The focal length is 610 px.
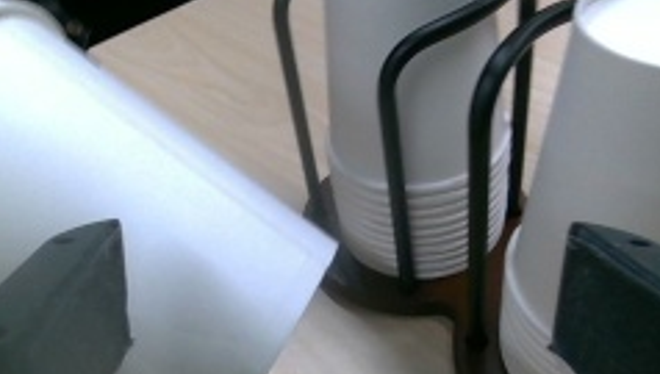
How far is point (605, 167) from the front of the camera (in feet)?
0.482

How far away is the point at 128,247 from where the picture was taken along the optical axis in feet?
0.370

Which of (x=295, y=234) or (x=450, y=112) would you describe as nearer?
(x=295, y=234)

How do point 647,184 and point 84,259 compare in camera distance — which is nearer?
point 84,259

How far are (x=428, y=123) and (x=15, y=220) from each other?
0.142 meters

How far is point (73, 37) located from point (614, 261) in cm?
17.4

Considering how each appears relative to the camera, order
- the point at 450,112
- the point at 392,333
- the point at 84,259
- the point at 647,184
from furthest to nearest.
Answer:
1. the point at 392,333
2. the point at 450,112
3. the point at 647,184
4. the point at 84,259

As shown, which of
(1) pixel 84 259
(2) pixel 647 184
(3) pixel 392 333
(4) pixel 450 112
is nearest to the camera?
(1) pixel 84 259

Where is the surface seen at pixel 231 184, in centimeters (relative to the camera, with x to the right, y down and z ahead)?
(-2.1, 0.0, 12.8)

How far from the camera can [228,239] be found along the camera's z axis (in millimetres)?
118

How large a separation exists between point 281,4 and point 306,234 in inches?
5.20

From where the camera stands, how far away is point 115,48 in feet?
1.696

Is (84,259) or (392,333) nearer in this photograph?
(84,259)

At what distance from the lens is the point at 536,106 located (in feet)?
1.198

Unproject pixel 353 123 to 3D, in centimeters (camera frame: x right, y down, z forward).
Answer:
(0.8, -2.3, 22.6)

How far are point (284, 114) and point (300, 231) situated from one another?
0.273 meters

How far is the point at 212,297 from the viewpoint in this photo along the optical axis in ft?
0.374

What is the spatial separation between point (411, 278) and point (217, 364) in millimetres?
146

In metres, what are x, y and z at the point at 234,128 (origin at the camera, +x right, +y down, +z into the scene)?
(-0.063, -0.038, 0.395)

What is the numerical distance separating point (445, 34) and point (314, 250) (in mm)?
90

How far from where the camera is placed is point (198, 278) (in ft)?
0.374

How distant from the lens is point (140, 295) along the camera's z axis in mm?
113

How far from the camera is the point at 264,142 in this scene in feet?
1.234
